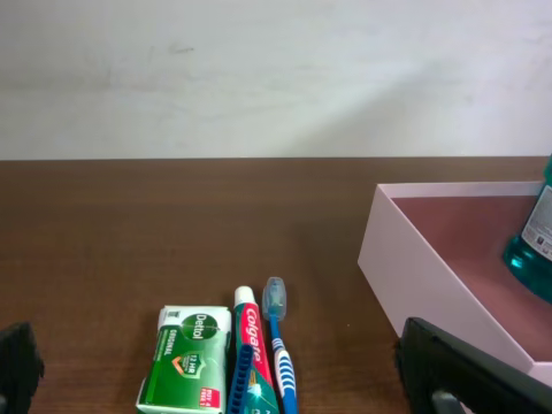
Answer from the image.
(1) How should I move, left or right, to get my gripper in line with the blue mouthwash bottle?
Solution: Right
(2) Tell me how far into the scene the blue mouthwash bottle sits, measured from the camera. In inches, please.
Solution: 12.9 in
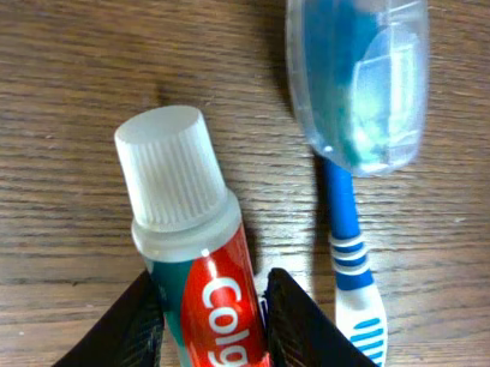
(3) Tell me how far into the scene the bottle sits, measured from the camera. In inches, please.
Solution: 2.9 in
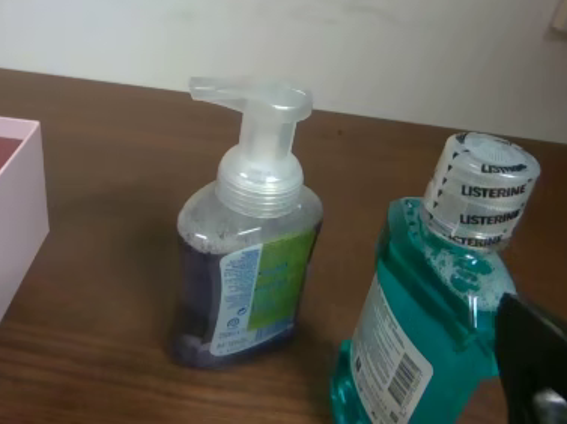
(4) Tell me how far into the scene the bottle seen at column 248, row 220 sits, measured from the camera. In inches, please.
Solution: 9.1 in
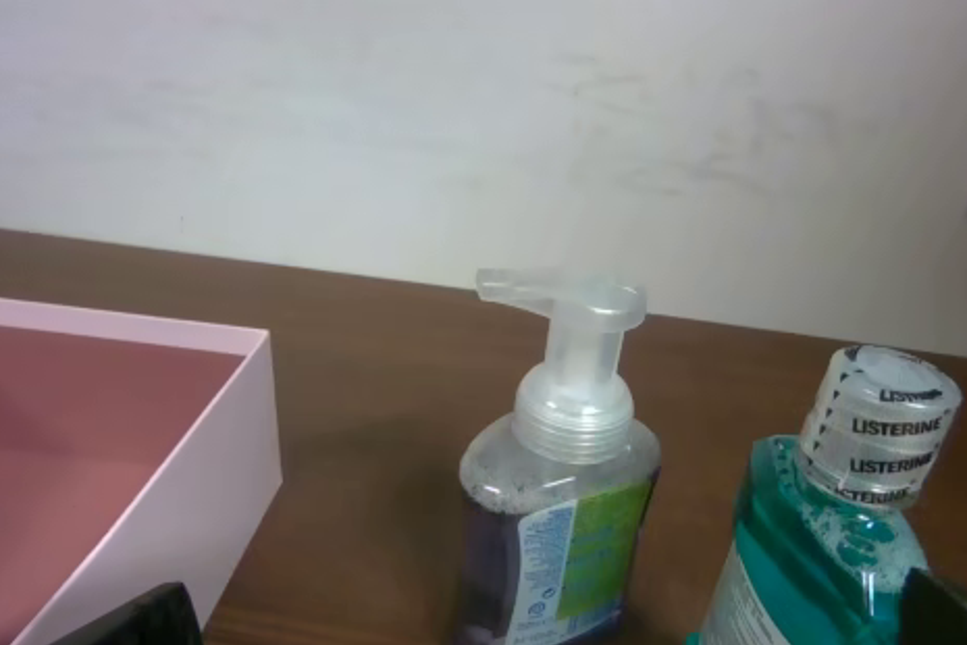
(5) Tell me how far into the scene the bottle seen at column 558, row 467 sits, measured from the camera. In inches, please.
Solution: 9.1 in
